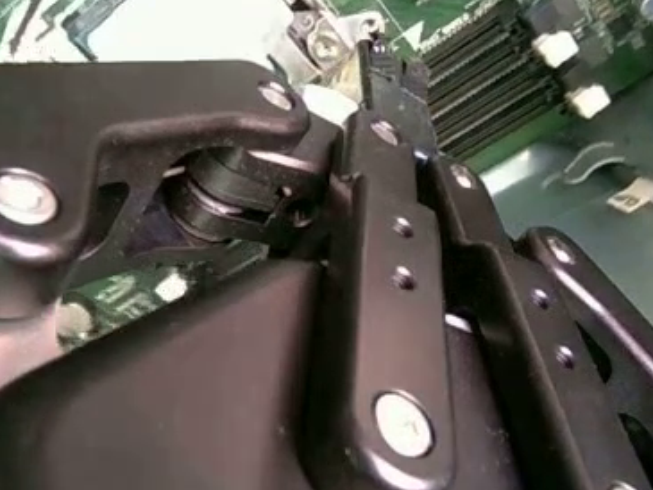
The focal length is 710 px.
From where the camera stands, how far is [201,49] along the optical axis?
0.201 metres

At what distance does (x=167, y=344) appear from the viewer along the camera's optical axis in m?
0.072

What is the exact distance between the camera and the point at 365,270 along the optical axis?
0.088 metres

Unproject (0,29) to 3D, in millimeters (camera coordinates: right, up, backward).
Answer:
(-95, 63, -205)

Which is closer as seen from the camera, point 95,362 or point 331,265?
point 95,362

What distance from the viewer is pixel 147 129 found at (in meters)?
0.095

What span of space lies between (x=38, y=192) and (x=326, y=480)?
42mm

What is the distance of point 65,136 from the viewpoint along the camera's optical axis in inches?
3.32

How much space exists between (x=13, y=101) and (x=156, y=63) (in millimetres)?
28

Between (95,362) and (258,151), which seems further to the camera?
(258,151)

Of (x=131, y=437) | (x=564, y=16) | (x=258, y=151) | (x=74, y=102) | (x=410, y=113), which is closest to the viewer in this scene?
(x=131, y=437)

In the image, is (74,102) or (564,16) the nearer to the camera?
(74,102)

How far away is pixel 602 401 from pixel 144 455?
5.9cm

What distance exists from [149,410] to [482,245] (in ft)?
0.210

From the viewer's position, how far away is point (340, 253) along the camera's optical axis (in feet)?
0.307

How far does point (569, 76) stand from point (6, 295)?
0.164 m

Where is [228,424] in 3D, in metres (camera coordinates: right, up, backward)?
(-0.009, -0.017, -0.068)

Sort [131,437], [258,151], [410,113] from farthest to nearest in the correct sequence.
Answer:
[410,113], [258,151], [131,437]

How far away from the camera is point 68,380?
0.210 ft

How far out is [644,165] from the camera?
195 mm

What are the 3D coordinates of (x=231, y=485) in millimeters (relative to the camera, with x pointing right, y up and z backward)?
(-8, -21, -63)

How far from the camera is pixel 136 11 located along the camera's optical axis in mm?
194

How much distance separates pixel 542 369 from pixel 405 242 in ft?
0.081
